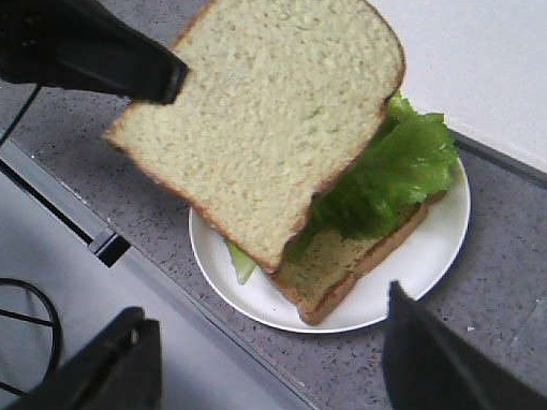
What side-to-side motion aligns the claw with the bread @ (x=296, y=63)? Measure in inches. right by 0.6
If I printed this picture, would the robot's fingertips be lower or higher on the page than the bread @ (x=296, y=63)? lower
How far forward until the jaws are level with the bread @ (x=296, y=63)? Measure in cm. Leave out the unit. 16.5
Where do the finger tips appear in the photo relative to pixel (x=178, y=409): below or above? above
